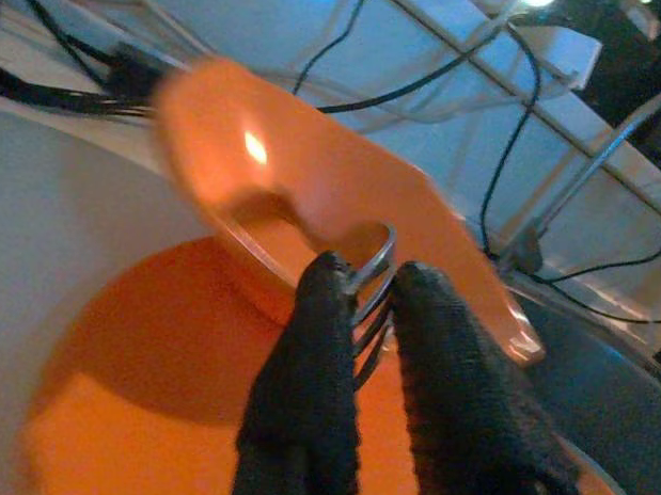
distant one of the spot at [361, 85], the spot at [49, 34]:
the spot at [361, 85]
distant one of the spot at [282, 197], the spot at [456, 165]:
the spot at [456, 165]
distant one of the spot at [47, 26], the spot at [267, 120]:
the spot at [47, 26]
